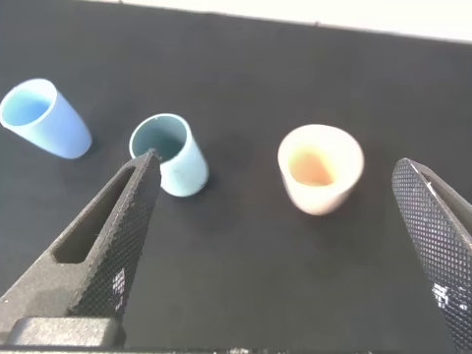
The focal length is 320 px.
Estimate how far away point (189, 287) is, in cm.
38.6
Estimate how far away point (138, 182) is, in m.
0.11
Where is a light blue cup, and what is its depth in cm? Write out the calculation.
Pixel: (32, 98)
Edge pixels: (34, 144), (62, 95)
Size in pixels = sqrt((62 - 34)^2 + (144 - 95)^2) = 56 px
Real size: about 7.6 cm
Depth = focal length * real size / size in pixels = 320 * 7.6 / 56 = 43.4 cm
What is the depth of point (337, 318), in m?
0.35
